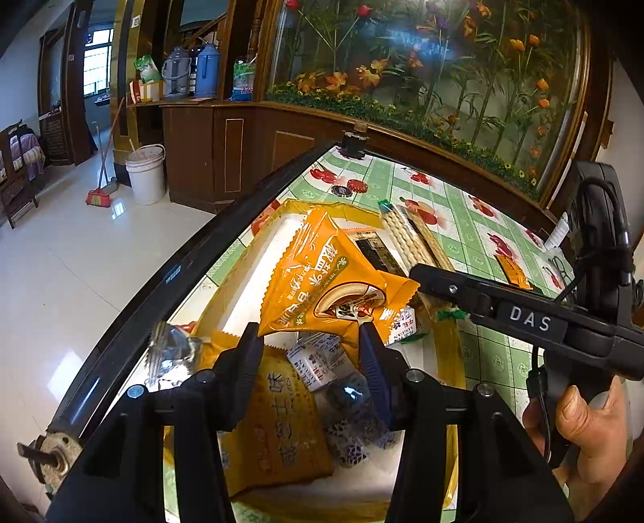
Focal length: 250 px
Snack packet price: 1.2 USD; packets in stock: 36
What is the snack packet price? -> The snack packet price is 1.2 USD.
Camera distance of the spot at (104, 283)? -> 100.6 cm
What's the camera depth reading for the yellow tray @ (226, 282)? -> 18.4 cm
Q: distance between the orange snack packet @ (322, 282) and the yellow tray @ (226, 282)? -> 10.2 cm
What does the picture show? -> A hand-held black gripper is held over a yellow-edged tray of packaged snacks on a table with a green and white patterned cover, in a room with a shiny tiled floor.
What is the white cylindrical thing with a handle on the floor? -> A bucket
